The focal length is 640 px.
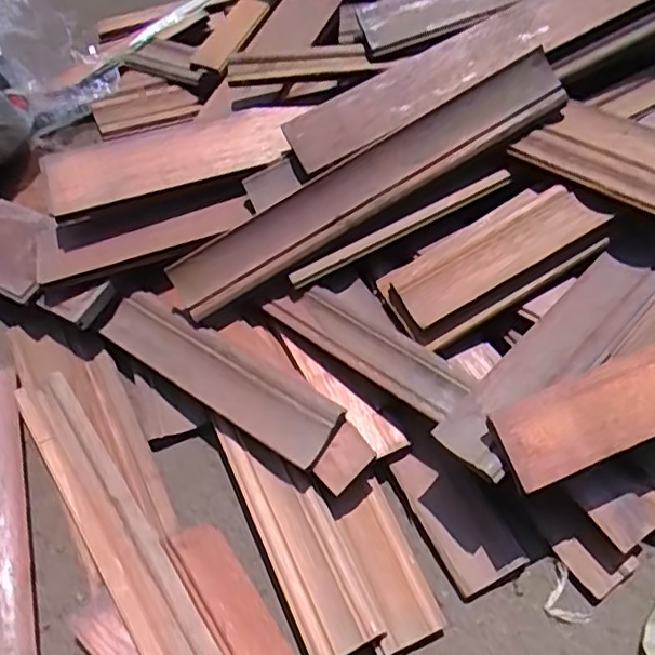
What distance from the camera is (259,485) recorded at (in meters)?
0.568

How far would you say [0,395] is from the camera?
0.643 metres

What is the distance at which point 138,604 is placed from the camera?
509 mm

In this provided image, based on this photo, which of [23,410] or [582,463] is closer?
[582,463]

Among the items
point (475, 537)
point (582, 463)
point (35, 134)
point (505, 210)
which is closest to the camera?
point (582, 463)

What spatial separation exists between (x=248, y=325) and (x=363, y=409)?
0.146 m

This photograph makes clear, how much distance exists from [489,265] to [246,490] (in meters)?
0.298

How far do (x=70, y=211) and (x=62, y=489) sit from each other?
27.0 centimetres

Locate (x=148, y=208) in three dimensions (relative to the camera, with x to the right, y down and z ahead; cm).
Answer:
(-18.2, -12.1, 64.9)

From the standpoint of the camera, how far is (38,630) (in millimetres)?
554

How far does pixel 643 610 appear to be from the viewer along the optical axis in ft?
1.724

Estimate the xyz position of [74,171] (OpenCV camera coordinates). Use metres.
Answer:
(-0.254, -0.156, 0.639)

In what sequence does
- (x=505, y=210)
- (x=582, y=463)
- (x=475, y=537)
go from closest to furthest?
(x=582, y=463)
(x=475, y=537)
(x=505, y=210)

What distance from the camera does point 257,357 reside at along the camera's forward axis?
0.596 meters

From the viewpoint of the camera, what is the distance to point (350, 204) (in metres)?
0.613

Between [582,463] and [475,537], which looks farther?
[475,537]

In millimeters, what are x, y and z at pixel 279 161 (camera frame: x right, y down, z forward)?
(-48, -166, 638)

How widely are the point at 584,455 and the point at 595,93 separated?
0.393 metres

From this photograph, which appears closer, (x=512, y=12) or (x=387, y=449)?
(x=387, y=449)

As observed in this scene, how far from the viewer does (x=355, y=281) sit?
64.4cm

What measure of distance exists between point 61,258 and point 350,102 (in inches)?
12.99

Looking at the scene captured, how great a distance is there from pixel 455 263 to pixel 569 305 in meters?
0.106

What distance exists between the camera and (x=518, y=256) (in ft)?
1.909
